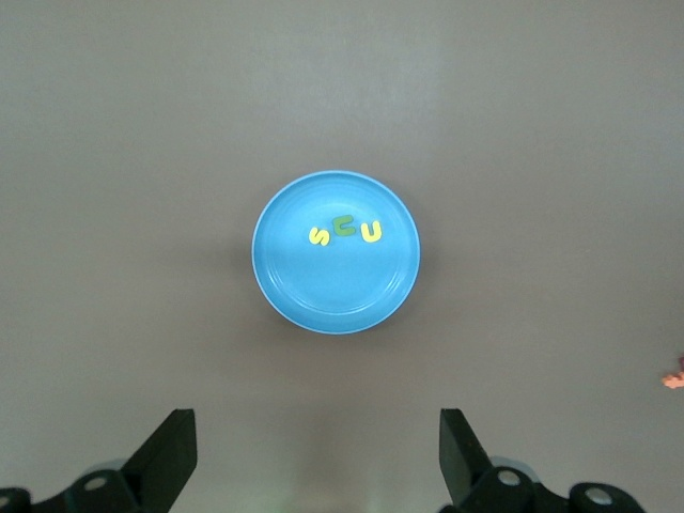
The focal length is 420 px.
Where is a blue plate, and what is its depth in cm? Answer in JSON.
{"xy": [336, 246], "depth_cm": 50.4}
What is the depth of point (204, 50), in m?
0.456
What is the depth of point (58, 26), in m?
0.448
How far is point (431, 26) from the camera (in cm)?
45.4
